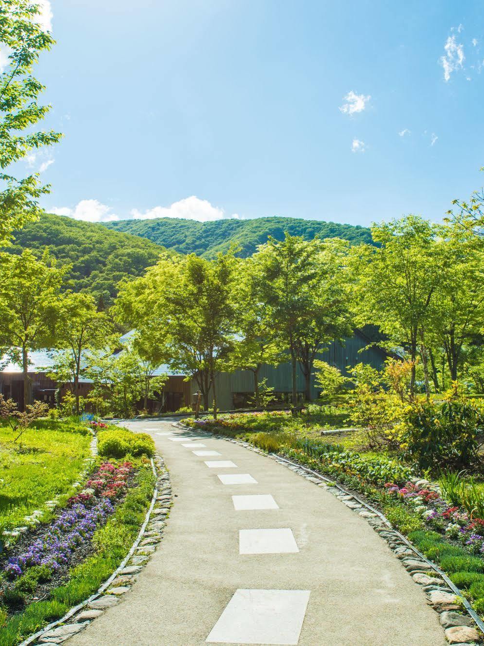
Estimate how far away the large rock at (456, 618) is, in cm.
411.7
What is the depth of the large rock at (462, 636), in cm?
385.2
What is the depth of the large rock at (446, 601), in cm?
443.4
